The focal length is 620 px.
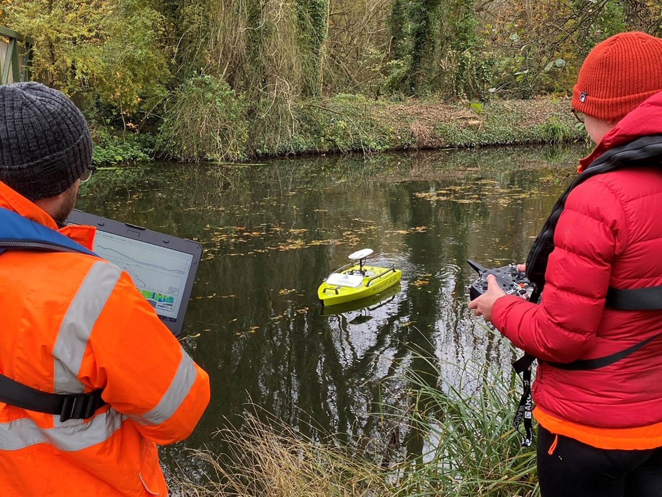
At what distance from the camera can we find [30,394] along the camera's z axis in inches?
46.2

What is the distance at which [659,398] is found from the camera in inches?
60.2

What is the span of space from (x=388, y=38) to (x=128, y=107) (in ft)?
37.0

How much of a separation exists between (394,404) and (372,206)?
7462 mm

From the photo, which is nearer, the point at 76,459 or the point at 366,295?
the point at 76,459

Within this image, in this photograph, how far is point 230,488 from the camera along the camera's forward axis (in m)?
3.79

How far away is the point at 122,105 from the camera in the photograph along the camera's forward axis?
57.6 feet

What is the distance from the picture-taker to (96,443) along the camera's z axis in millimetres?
1249

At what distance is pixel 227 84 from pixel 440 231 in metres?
8.95

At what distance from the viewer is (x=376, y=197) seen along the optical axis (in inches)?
513

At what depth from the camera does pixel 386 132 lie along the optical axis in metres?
20.8

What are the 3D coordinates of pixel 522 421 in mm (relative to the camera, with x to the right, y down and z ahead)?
(614, 556, 2008)

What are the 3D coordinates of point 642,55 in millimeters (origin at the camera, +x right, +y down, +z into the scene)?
(750, -464, 1505)

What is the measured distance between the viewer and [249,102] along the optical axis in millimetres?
17266

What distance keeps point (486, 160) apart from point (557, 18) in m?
14.8

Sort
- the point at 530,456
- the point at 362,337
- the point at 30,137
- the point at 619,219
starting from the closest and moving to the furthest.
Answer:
the point at 30,137
the point at 619,219
the point at 530,456
the point at 362,337

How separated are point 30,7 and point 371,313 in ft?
41.6

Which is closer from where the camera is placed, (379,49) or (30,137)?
(30,137)

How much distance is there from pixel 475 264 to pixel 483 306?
0.34m

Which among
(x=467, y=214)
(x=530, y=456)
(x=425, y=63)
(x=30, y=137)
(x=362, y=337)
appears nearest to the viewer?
(x=30, y=137)

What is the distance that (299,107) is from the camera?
719 inches

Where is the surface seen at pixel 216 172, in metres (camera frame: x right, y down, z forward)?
(-2.93, -1.94, 15.94)

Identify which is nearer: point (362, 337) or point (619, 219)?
point (619, 219)
